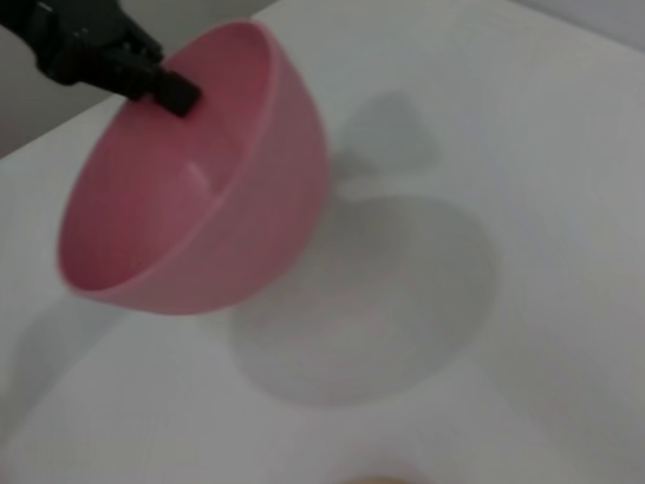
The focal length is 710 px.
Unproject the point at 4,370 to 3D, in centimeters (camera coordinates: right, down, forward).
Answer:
(-19.9, 8.0, 45.5)

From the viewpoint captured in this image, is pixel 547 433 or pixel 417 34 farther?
pixel 417 34

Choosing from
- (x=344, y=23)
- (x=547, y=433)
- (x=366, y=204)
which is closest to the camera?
(x=547, y=433)

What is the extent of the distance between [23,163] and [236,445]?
404mm

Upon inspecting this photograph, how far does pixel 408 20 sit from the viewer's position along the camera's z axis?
0.588 metres

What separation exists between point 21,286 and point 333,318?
251 mm

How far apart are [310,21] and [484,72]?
0.684 feet

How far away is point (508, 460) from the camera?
0.977ft

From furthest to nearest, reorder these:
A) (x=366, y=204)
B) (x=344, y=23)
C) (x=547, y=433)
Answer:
1. (x=344, y=23)
2. (x=366, y=204)
3. (x=547, y=433)

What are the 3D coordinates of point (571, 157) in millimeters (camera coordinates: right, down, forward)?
(144, -49, 413)

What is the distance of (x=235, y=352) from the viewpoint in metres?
0.394

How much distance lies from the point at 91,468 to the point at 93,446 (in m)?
0.013

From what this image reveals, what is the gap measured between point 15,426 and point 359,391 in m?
0.208

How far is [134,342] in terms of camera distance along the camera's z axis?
42.9 cm

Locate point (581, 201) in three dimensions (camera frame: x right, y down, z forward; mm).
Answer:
(140, -22, 387)

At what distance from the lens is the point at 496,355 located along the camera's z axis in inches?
13.21

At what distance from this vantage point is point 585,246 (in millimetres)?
365

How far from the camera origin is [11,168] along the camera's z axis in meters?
0.644

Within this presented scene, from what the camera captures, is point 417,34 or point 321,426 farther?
point 417,34

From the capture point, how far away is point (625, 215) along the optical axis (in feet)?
1.219

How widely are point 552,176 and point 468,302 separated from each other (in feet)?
0.326

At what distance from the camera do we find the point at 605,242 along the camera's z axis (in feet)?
1.192

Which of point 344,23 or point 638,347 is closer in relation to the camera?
point 638,347
